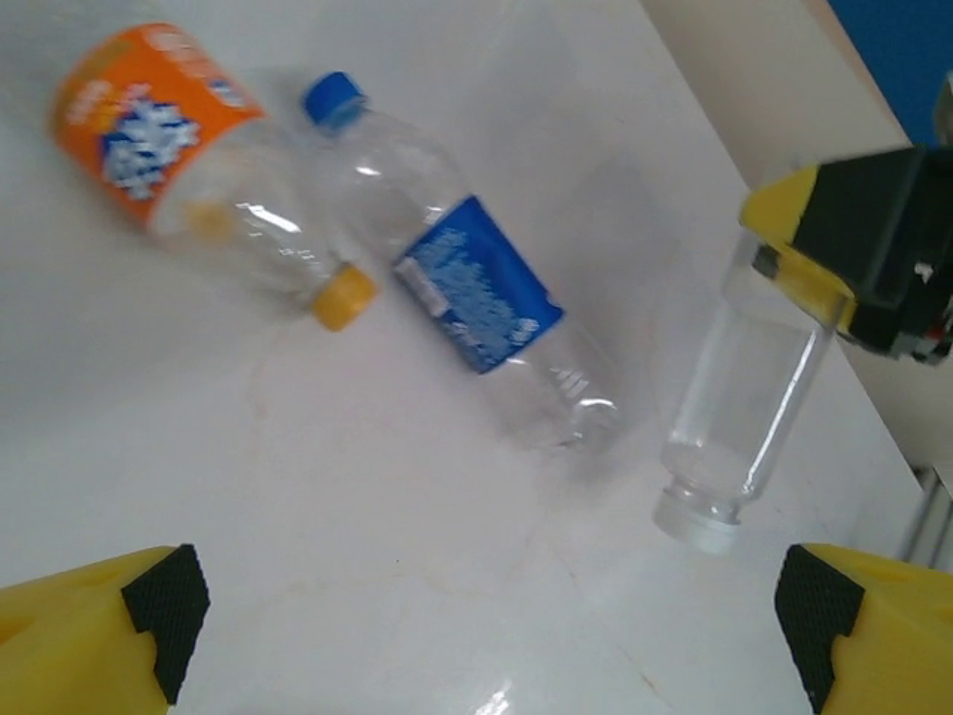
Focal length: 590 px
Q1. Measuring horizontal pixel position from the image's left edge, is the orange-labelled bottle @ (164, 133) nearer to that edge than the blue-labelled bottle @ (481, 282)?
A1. Yes

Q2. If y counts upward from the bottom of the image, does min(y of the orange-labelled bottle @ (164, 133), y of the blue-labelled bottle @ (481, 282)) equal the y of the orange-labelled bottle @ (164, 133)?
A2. No

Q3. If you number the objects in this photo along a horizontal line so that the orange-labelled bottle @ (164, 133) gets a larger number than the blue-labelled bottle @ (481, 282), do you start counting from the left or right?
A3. Right

